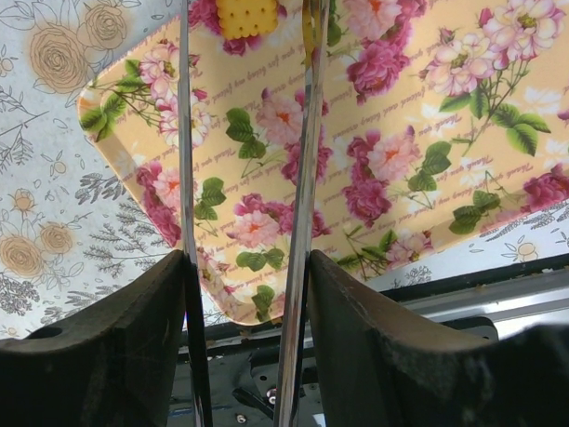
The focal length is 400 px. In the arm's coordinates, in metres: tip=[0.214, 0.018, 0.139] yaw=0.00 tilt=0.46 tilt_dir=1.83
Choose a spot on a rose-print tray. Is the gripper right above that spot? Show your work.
Rose-print tray: at (481, 82)
Going straight down, the gripper lands at: (273, 153)
Offset right in the picture ≈ 0.122 m
Offset up in the picture ≈ 0.048 m
Picture right, in the arm's axes = (cos(yaw), sin(yaw)) = (cos(0.00), sin(0.00)) = (1.000, 0.000)
Picture up, in the arm's axes = (-sin(yaw), cos(yaw)) = (0.000, 1.000)
Move = offset right · picture right + offset up · picture up = 0.122 · (1.000, 0.000) + 0.048 · (0.000, 1.000) = (0.122, 0.048) m
New position = tip + move = (0.214, 0.018) + (0.122, 0.048) = (0.336, 0.066) m
Length of the move = √(0.122² + 0.048²) = 0.131 m
Lined up (within 0.02 m)? 0.131 ≥ 0.02, so no
